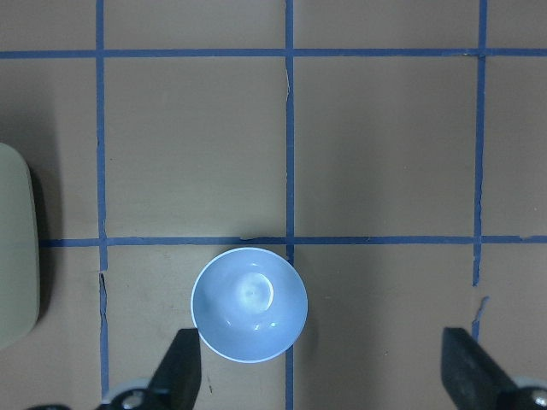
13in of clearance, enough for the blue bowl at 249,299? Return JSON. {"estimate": true}
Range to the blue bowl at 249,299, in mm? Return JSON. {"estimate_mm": 517}
